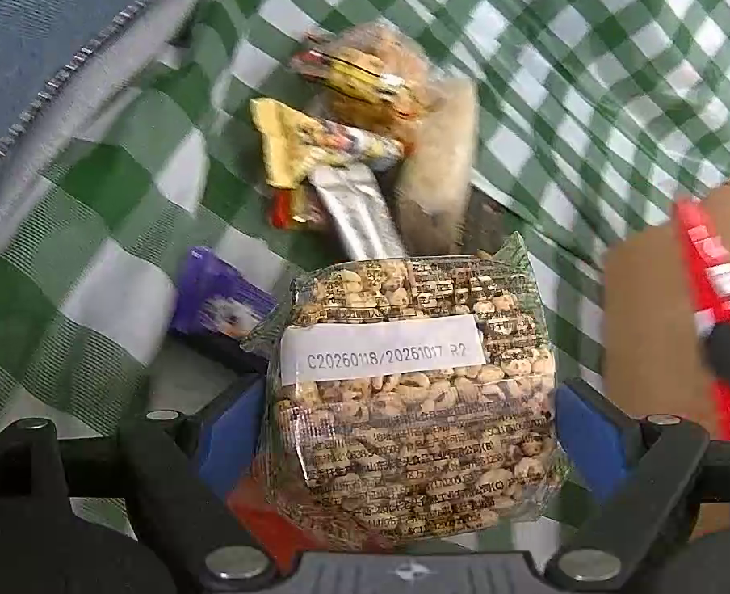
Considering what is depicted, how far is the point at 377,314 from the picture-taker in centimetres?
13.8

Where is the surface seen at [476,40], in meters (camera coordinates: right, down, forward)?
(0.093, -0.217, 0.471)

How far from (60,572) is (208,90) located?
0.215m

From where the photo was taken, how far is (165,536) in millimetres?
69

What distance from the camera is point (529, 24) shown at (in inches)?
20.22

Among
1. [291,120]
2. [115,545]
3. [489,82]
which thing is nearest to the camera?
[115,545]

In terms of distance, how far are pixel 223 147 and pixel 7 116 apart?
123 millimetres

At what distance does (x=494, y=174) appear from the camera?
1.322ft

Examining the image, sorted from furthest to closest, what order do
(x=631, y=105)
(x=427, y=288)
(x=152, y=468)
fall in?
(x=631, y=105) > (x=427, y=288) > (x=152, y=468)

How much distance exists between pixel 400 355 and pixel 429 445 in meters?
0.021

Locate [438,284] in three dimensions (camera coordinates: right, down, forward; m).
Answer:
(0.018, -0.003, 0.144)

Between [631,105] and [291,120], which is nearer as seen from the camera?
[291,120]

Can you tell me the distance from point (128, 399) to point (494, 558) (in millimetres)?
138

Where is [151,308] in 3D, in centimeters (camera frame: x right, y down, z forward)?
(-7.0, 0.5, 18.9)

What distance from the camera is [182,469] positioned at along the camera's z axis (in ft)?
0.278

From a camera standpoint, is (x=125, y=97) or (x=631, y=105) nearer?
(x=125, y=97)

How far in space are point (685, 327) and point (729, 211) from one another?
88mm

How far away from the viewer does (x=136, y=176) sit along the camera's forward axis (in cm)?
19.7

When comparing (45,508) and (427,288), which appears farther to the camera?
(427,288)

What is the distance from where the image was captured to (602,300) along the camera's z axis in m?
0.427

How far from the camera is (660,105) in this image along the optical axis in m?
0.542

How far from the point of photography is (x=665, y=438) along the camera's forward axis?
92 millimetres

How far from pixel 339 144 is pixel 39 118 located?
0.436 ft
